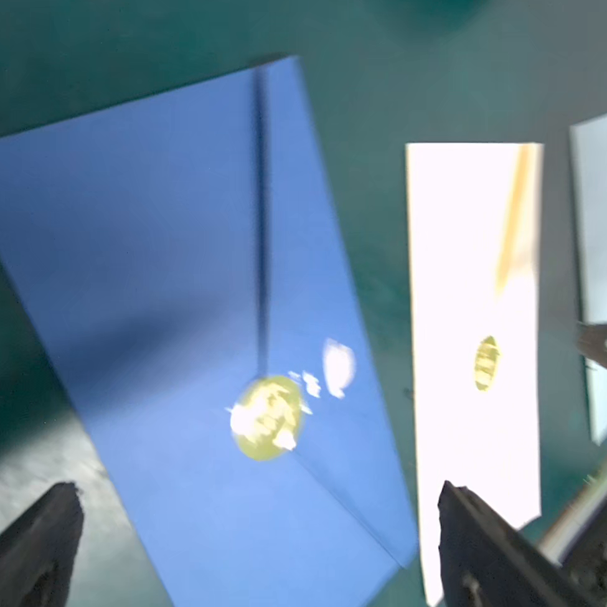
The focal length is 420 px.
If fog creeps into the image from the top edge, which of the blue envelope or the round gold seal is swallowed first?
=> the blue envelope
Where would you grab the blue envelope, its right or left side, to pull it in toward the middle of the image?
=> right
